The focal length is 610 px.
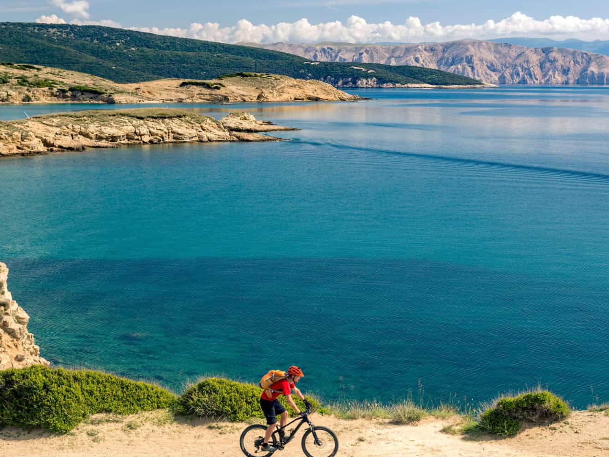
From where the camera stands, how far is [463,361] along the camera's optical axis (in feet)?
62.9

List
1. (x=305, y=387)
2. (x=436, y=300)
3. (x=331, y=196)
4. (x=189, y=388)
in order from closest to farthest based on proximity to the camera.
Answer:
(x=189, y=388) < (x=305, y=387) < (x=436, y=300) < (x=331, y=196)

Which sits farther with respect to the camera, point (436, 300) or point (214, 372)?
point (436, 300)

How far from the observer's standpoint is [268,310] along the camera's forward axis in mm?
24005

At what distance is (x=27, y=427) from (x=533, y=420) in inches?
431

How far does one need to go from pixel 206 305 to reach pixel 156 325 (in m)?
2.46

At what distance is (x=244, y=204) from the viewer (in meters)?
45.0

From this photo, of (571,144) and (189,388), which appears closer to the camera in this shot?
(189,388)

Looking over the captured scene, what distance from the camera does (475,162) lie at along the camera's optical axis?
199 feet

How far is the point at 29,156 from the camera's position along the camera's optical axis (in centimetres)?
6885

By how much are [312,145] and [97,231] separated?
4474cm

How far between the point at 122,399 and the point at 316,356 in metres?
7.45

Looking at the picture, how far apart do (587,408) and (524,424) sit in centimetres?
266

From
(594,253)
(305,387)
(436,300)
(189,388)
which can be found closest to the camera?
(189,388)

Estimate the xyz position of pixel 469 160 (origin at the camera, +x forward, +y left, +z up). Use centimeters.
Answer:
(6208, -1708, 699)

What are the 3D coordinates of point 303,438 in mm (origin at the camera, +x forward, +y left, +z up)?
(11652, 21, -4048)

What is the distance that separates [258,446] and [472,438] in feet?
15.2

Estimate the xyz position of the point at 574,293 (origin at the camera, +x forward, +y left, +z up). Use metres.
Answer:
(24.34, -11.14, -2.68)

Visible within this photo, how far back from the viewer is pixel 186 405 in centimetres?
1403

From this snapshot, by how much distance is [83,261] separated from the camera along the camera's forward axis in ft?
100

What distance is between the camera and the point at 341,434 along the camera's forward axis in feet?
43.0

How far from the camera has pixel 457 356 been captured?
766 inches

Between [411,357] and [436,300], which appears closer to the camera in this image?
[411,357]
